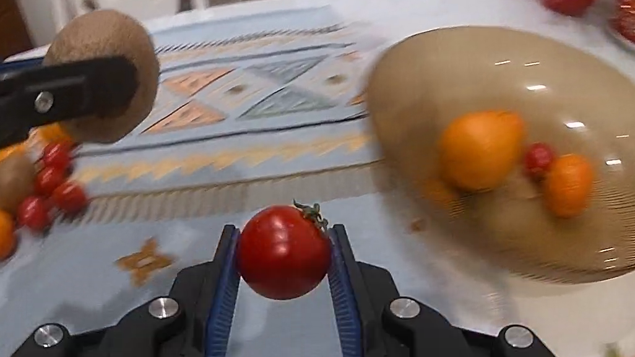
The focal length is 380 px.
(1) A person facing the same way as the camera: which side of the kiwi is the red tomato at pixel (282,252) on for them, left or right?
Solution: right
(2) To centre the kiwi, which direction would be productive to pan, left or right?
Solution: left
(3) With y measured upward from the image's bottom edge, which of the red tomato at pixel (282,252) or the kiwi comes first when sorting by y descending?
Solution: the kiwi
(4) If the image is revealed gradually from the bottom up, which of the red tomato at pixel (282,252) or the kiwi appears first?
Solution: the red tomato
